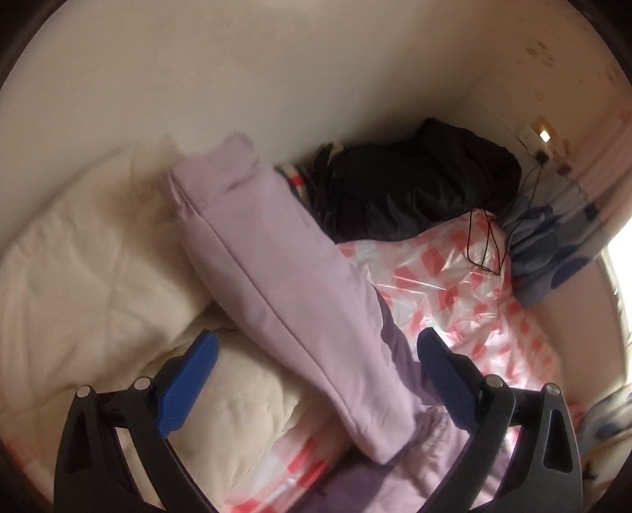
the spot at x=425, y=115 depth (cm): 55.8
farther of the spot at x=486, y=341 and the spot at x=455, y=377: spot at x=486, y=341
the spot at x=459, y=391 or the spot at x=484, y=278 in front: spot at x=459, y=391
the spot at x=485, y=329 distance from viewpoint (cm): 49.5
viewer distance to the spot at x=309, y=162 (cm): 44.7
dist the spot at x=486, y=341 to the spot at x=309, y=162 (cm): 58.4
